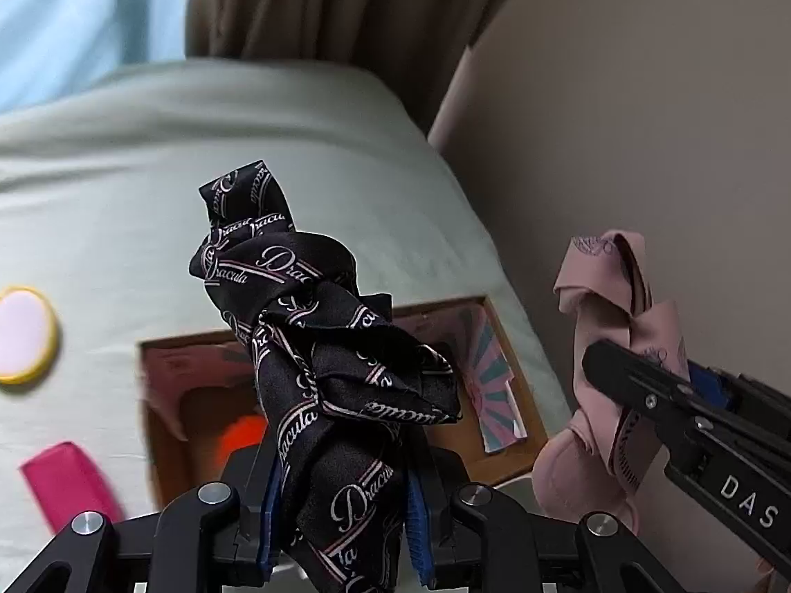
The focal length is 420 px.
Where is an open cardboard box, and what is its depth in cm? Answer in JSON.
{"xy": [491, 326], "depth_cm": 36.4}
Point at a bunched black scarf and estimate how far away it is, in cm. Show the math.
Location: (325, 382)
Edges: (263, 411), (450, 365)
Size in the image = √((450 − 263)² + (411 − 365)²) = 193 px
Actual size ≈ 4.7 cm
Depth = focal length × actual size ÷ size in the image = 420 × 4.7 ÷ 193 = 10.2 cm
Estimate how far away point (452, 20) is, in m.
0.592
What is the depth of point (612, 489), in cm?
15.6
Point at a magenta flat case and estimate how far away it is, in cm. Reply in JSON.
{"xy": [73, 493], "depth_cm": 29.6}
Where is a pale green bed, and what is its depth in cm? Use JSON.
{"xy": [0, 216], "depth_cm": 43.2}
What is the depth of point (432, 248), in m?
0.559
